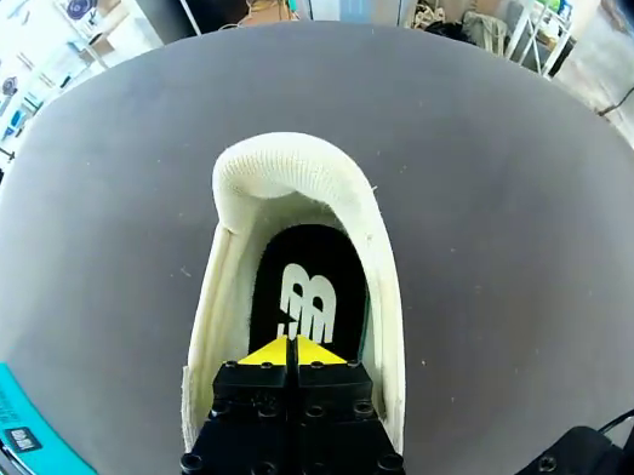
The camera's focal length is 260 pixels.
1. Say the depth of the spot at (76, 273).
18.6 centimeters
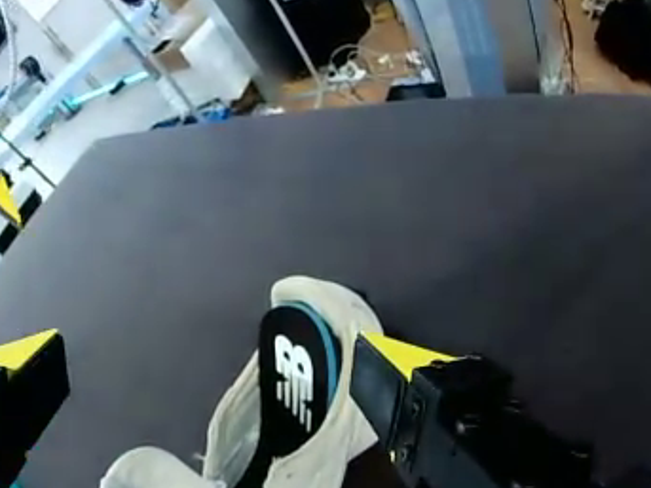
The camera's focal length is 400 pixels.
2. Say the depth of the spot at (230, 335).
38.2 centimeters
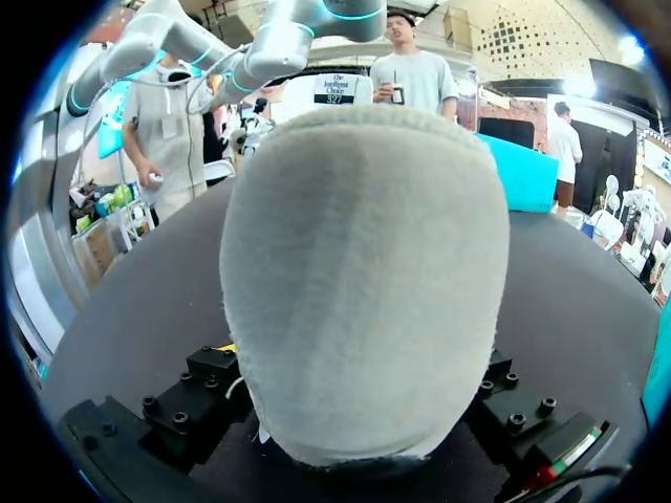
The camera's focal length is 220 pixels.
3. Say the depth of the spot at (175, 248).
25.7 centimeters
